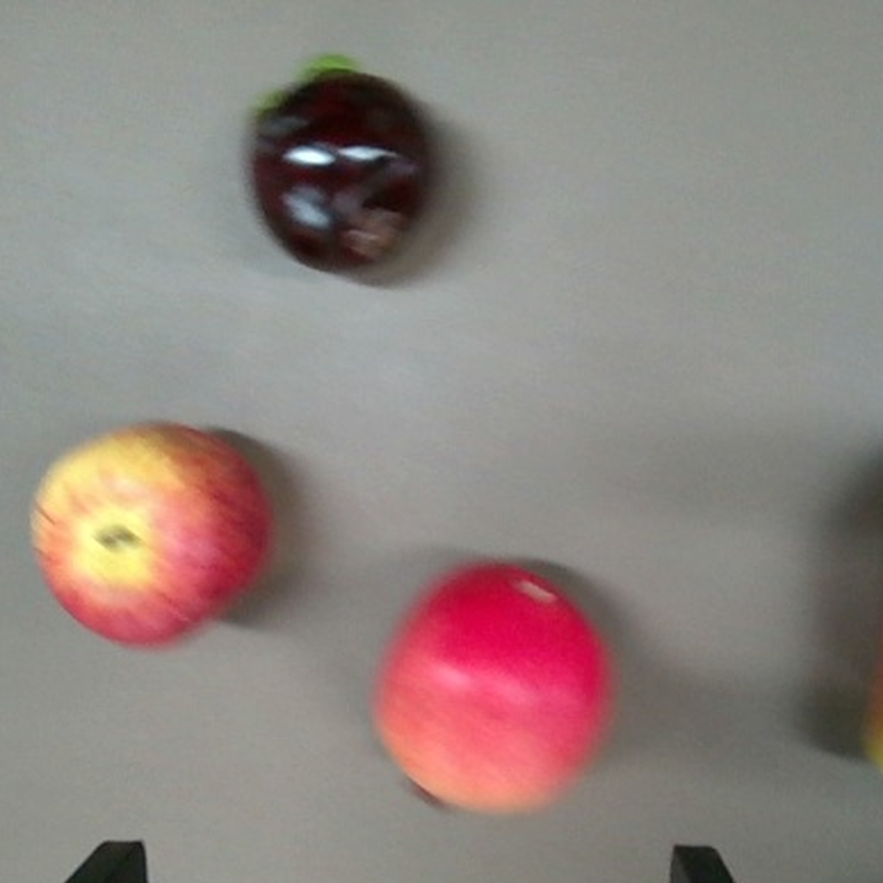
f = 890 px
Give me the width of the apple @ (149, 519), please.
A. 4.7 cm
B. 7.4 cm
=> B. 7.4 cm
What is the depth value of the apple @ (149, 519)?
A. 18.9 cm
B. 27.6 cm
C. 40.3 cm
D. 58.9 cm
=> B. 27.6 cm
